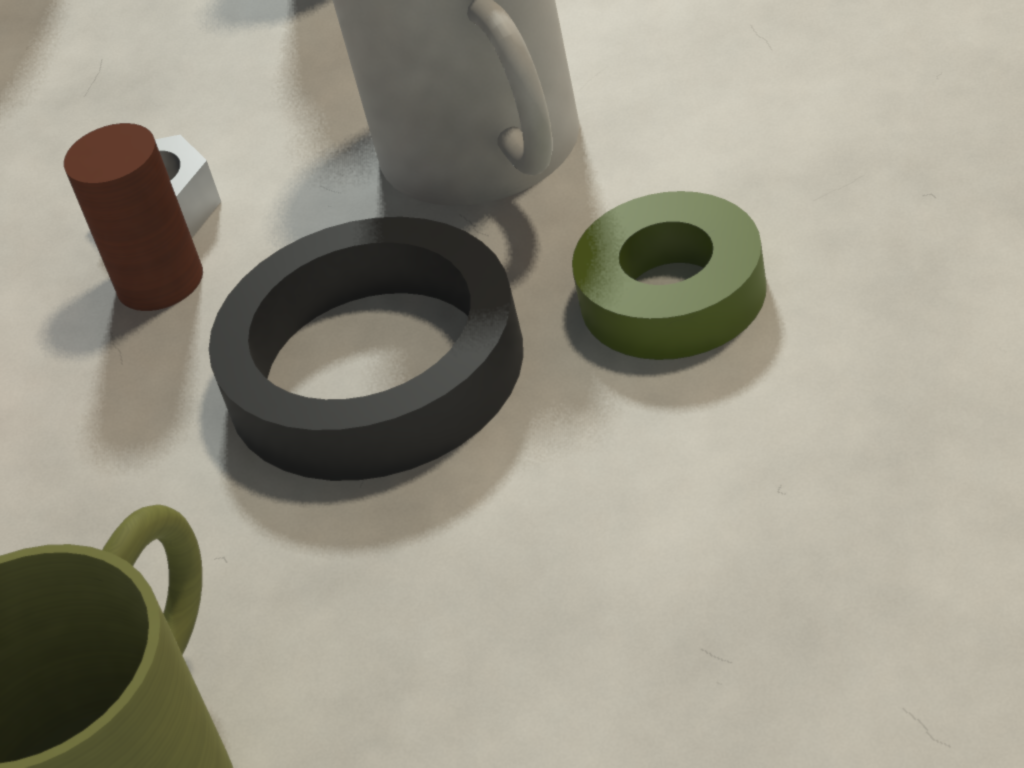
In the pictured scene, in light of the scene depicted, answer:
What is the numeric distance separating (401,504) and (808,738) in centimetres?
16.0

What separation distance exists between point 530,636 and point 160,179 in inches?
8.82

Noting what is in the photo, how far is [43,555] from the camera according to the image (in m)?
0.583

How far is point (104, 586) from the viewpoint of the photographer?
1.928 feet

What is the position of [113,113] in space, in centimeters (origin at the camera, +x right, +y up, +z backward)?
(-16.2, 11.0, -86.1)

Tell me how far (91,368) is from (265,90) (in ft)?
0.526

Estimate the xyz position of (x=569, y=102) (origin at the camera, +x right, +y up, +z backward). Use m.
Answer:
(0.021, 0.104, -0.782)

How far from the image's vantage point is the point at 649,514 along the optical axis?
654 millimetres

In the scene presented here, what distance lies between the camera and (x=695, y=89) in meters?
0.803

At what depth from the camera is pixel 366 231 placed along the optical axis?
73.9 centimetres

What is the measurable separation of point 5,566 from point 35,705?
56mm

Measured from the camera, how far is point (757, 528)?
642mm

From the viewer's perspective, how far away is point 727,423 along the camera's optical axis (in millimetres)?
676

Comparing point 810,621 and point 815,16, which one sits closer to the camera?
point 810,621

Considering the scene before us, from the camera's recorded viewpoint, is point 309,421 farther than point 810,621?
Yes

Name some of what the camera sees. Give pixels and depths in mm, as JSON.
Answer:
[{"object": "cylinder", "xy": [134, 216], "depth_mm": 738}]

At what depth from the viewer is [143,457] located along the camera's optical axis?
713mm

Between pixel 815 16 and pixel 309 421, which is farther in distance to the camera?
pixel 815 16
